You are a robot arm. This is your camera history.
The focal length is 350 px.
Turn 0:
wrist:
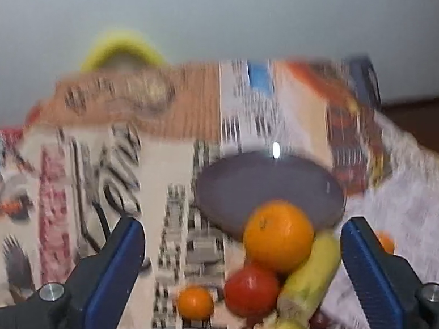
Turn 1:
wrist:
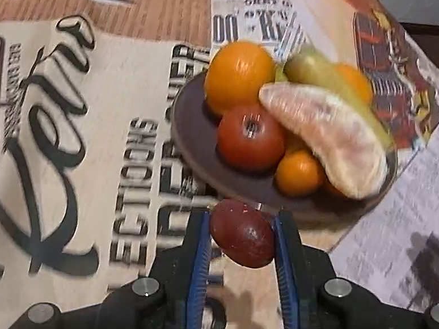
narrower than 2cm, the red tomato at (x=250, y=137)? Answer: No.
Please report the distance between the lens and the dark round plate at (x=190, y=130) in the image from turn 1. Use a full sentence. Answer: The dark round plate at (x=190, y=130) in the image from turn 1 has a depth from the camera of 26.5cm.
